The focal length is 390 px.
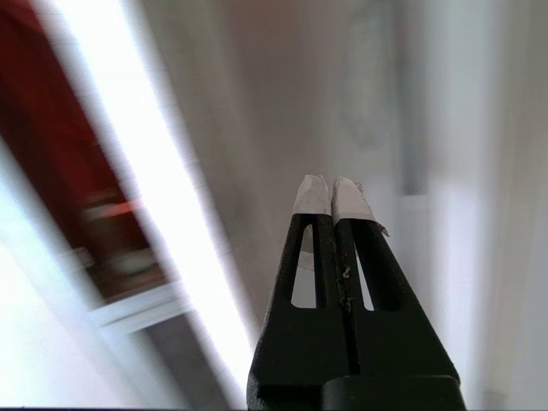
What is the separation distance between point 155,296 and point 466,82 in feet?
2.003

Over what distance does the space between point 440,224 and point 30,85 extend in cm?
73.7

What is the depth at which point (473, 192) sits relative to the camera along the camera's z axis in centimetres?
59.7

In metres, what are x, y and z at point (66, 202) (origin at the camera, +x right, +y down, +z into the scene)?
(-0.342, -0.005, 0.656)

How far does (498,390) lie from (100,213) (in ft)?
2.786

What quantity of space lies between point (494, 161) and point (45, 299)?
3.087ft

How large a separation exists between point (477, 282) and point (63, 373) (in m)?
0.984

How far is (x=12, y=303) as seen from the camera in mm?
877

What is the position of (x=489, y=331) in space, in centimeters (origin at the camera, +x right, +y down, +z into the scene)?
(41.6, 24.3, 71.9)

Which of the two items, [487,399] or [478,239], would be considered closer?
[478,239]

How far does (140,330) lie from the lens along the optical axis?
0.724m

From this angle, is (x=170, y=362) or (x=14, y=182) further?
(x=170, y=362)

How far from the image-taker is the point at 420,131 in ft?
2.154

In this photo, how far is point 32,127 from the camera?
606mm

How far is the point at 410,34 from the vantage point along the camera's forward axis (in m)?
0.573

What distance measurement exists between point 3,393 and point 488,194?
1.165 metres

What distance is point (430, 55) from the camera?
565 millimetres

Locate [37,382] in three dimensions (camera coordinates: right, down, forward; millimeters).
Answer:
(-582, 437, 982)

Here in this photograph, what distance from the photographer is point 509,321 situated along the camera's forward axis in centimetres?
67.6

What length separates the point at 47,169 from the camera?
629 millimetres
